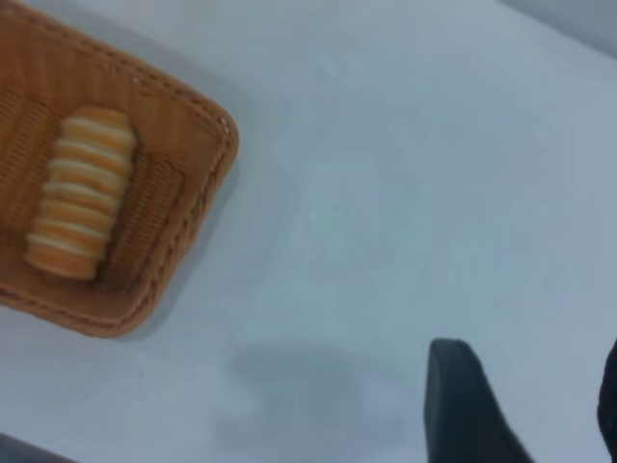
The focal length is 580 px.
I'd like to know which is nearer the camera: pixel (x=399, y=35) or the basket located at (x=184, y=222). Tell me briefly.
The basket located at (x=184, y=222), by the look of it.
